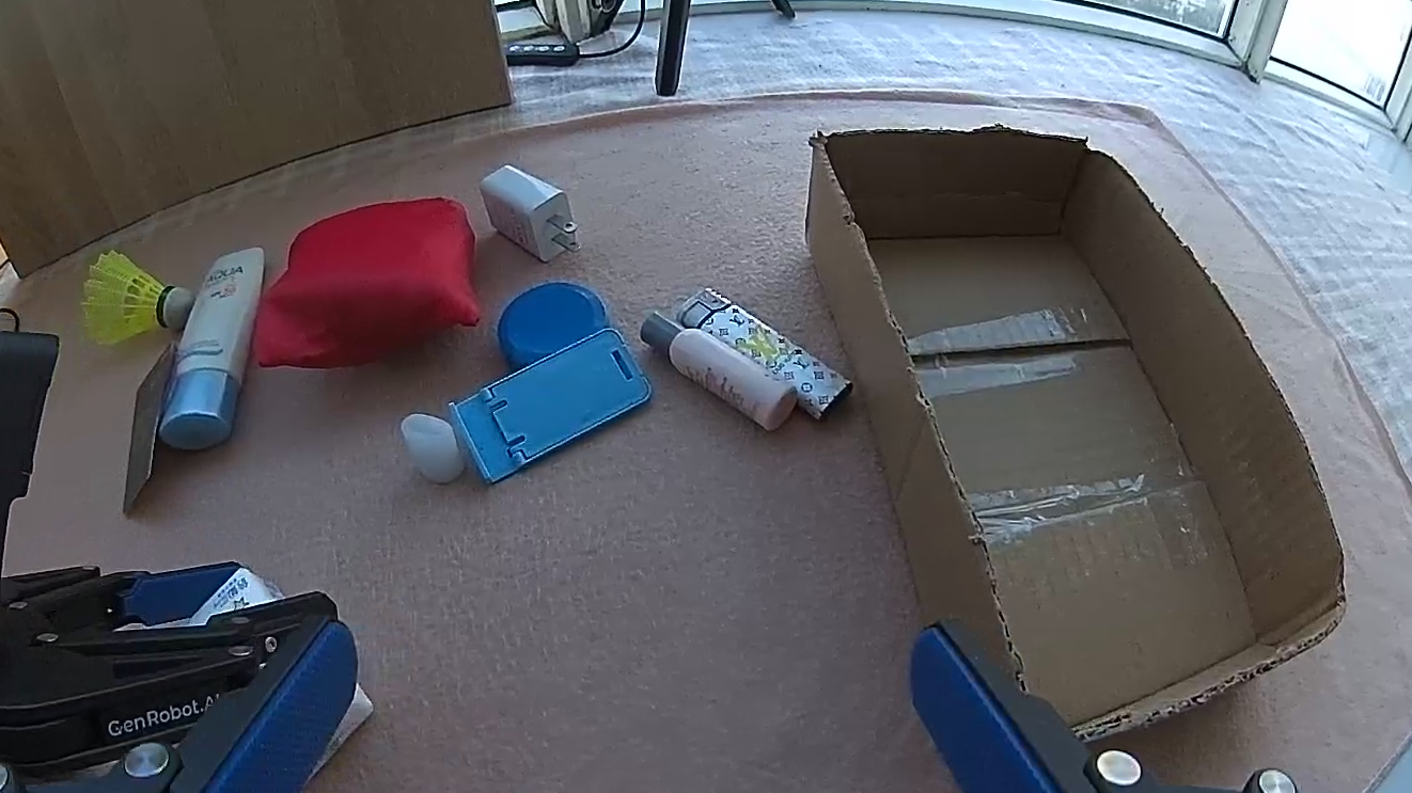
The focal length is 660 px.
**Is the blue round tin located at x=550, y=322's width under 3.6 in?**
yep

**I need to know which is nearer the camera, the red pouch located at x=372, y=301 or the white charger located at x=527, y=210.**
The red pouch is nearer.

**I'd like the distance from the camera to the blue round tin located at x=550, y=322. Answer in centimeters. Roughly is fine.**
I'd say 29 cm.

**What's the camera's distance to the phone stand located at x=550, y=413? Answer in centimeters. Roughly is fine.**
The camera is 26 cm from the phone stand located at x=550, y=413.

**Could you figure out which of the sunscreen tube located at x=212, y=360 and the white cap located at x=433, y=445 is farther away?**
The sunscreen tube.

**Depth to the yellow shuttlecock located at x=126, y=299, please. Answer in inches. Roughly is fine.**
12 in, roughly.

